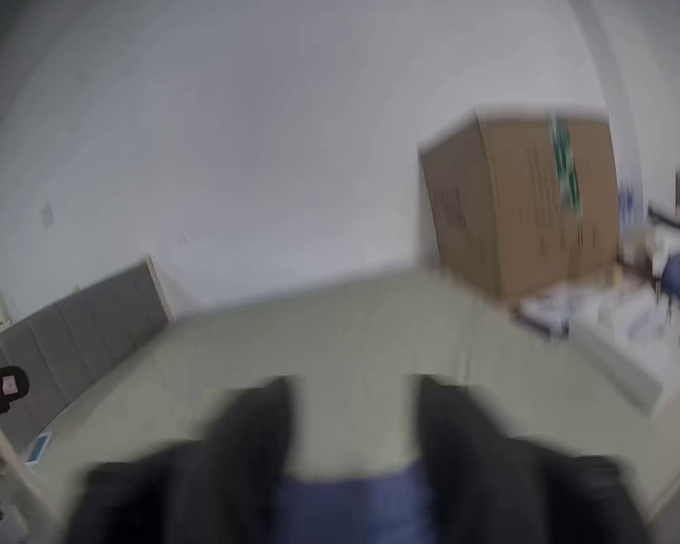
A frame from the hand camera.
Between pixel (192, 226) and pixel (481, 220), which is nearer the lens?
pixel (481, 220)

Camera-to-pixel (300, 113) range, in cm?
about 107.0 centimeters

Pixel (448, 54) is how far from the camera, in cm?
about 95.4 centimeters

Between pixel (481, 220) and pixel (300, 113), what's the distance, in cm?
about 91.7 centimeters

Compute the depth of pixel (422, 99) in camera coordinates. [cm]
about 103.9 centimeters

Please report the distance between the lens and pixel (397, 124). [cm]
about 108.0 centimeters

Could you estimate how far pixel (440, 269) is from the camera, in cm?
about 114.7 centimeters

